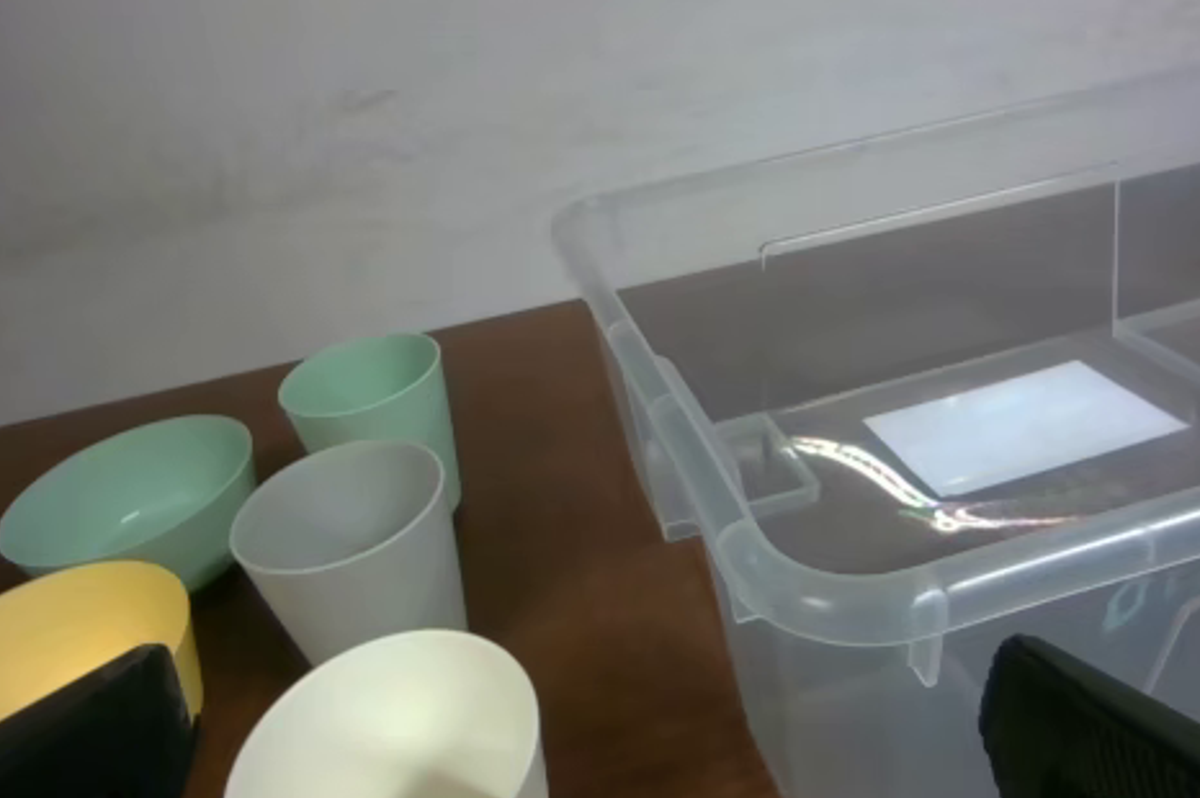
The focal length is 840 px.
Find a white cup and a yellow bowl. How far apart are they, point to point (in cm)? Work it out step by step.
White cup: at (390, 763), depth ~ 24.7 cm
Yellow bowl: at (96, 608), depth ~ 34.1 cm
Difference in the image plane ~ 14.6 cm
Depth difference = 34.1 - 24.7 = 9.4 cm
Total distance = sqrt(difference in the image plane**2 + depth difference**2) = sqrt(14.6**2 + 9.4**2) = 17.4 cm
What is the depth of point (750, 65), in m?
0.582
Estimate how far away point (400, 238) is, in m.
0.596
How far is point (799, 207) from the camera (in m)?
0.397
